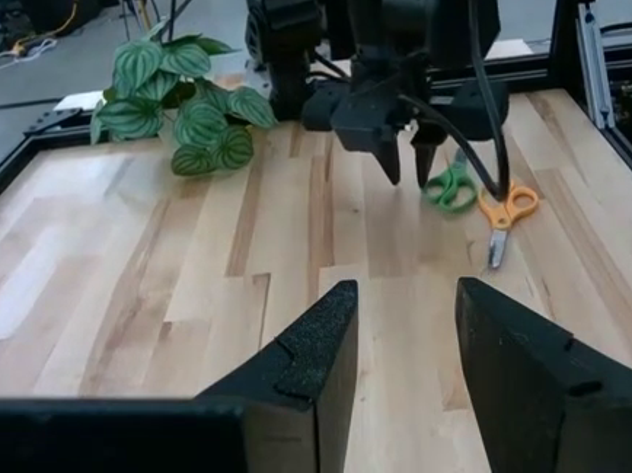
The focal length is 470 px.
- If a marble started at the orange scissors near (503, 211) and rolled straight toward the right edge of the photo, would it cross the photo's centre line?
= no
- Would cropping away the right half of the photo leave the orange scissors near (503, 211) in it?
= no
